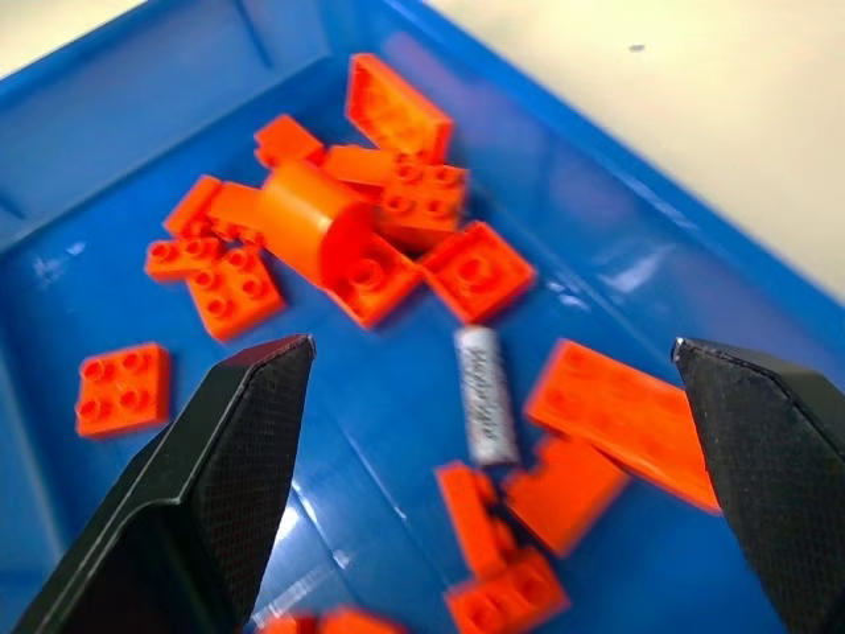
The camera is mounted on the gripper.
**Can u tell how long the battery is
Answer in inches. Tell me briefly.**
It's 1.9 inches long.

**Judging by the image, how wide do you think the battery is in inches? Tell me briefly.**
Something like 0.6 inches.

